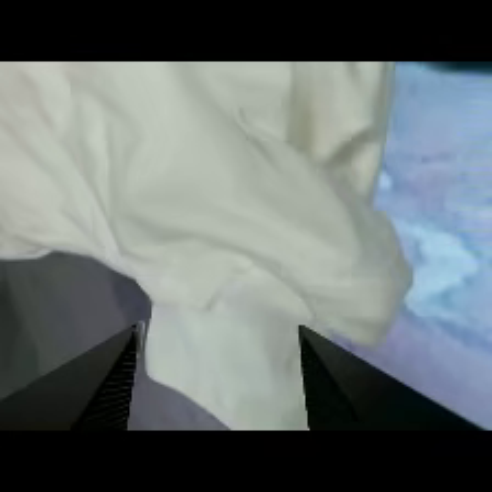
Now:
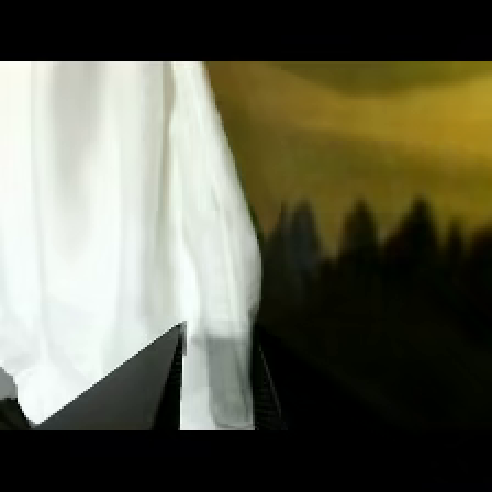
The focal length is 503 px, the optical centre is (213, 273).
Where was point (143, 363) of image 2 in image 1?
on the gripper
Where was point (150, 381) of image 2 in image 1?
on the gripper
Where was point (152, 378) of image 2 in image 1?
on the gripper
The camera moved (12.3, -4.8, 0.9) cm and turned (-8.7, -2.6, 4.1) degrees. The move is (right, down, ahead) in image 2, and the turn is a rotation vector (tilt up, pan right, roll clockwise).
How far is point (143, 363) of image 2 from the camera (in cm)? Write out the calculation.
In image 1: it moves with the camera, so can't triangulate
Depth: about 15.6 cm
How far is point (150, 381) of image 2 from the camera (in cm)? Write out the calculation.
In image 1: it moves with the camera, so can't triangulate
Depth: about 14.4 cm
